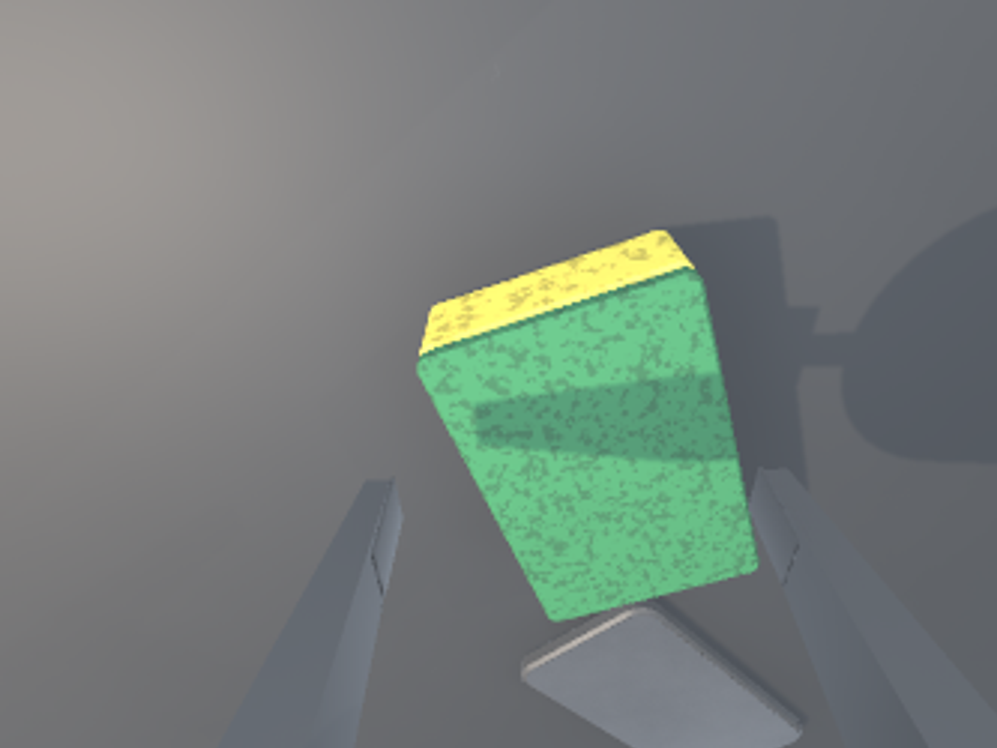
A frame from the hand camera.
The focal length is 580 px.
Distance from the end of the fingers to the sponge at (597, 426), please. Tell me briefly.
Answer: The sponge at (597, 426) sits 0.028 meters from the gripper's fingertips.
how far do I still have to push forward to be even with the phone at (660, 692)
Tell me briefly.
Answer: The approach depth from the fingertips to the phone at (660, 692) is about 0.048 meters.
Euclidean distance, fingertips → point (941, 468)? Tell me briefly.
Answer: From the fingertips, the distance to point (941, 468) comes to 0.164 meters.
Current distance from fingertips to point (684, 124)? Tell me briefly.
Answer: Measured at the fingertips, my distance to point (684, 124) is 0.095 meters.
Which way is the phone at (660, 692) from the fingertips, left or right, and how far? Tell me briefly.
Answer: Taken left-right from the claw, the phone at (660, 692) is located 0.049 meters right.
